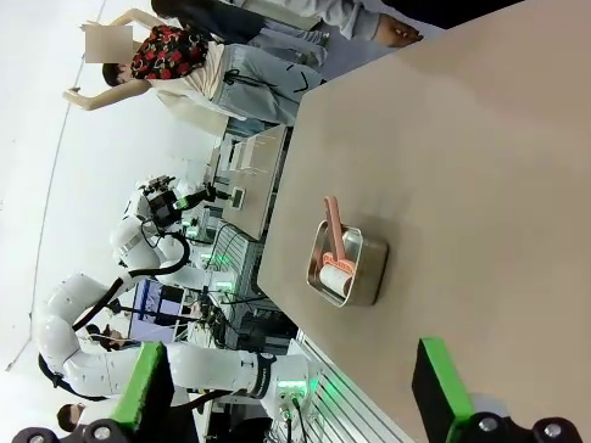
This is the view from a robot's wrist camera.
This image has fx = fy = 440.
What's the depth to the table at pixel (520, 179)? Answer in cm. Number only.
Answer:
45.2
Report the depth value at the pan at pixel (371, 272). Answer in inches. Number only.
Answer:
26.2
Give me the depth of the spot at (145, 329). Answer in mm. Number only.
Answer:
3056
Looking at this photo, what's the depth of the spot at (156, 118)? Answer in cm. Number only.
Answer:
496.5
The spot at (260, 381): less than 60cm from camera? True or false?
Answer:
False.
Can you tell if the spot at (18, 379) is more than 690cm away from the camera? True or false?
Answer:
False.
